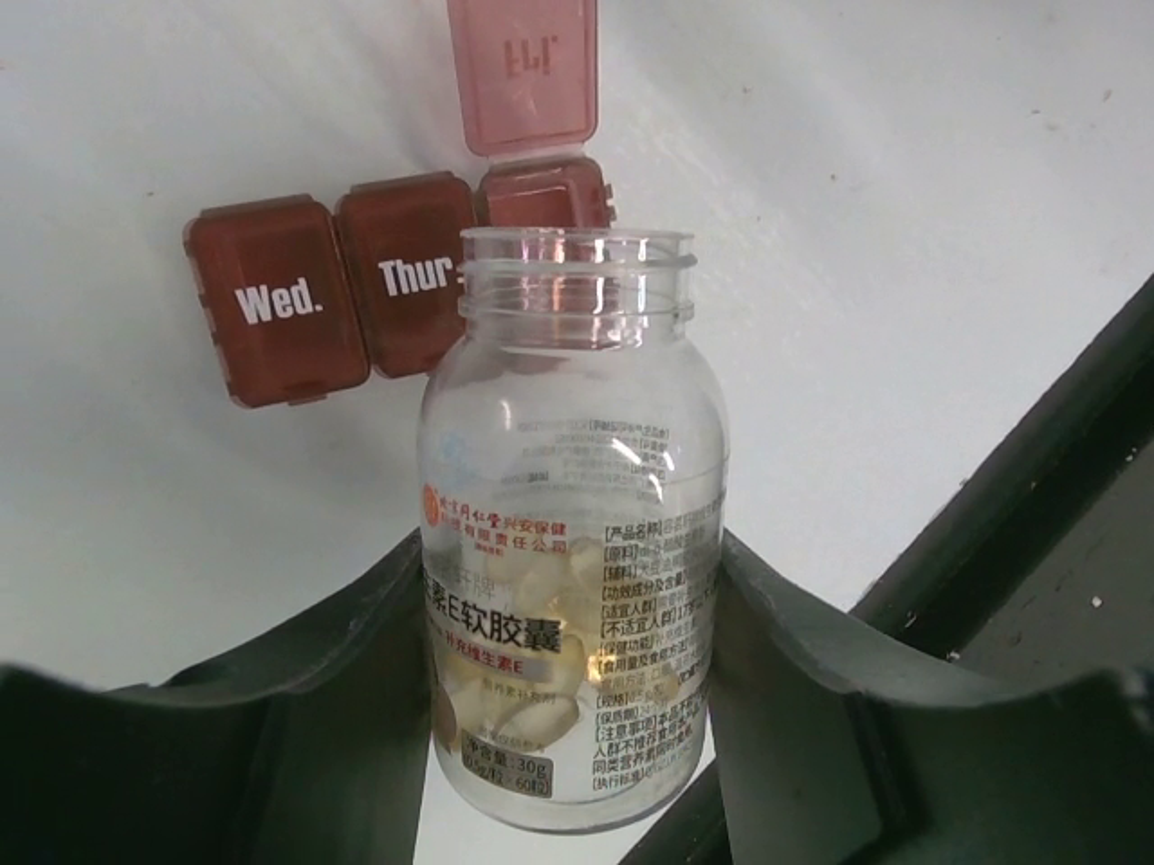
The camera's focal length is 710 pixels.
> What's the overall length of the small round bottle near <574, 541>? Answer in a sentence.
The overall length of the small round bottle near <574, 541> works out to 9.0 cm.
> Roughly how long would you say the pills near <523, 703> is? Answer in a sentence.
Tip to tip, the pills near <523, 703> measures about 1.3 cm.
> Between the dark red pill box near <336, 282> and the small round bottle near <574, 541>, which is further from where the shot was taken? Answer in a sentence.
Of the two, the small round bottle near <574, 541> and the dark red pill box near <336, 282>, the farther is the dark red pill box.
> Verify: width of the small round bottle near <574, 541> > 9.5 cm? Return a boolean.
false
